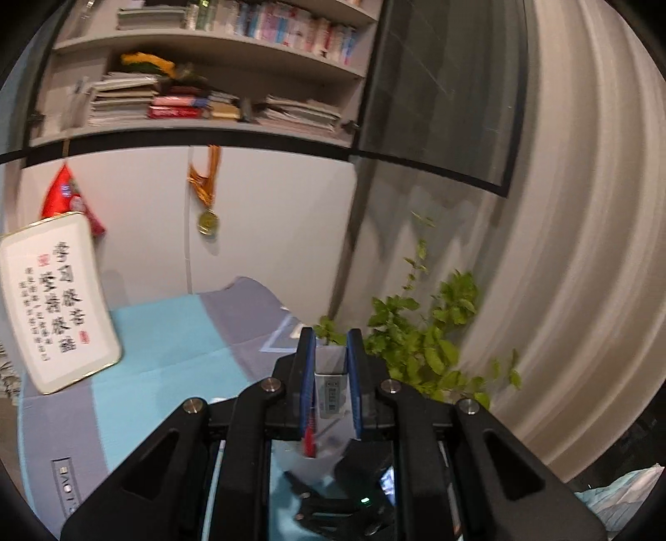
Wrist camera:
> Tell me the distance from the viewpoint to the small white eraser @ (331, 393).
approx. 11.2 centimeters
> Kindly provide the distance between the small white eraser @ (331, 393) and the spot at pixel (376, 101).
approx. 87.8 centimeters
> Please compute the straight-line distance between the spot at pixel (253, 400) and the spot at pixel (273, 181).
approx. 68.4 centimeters
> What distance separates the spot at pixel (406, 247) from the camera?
approx. 79.9 centimeters
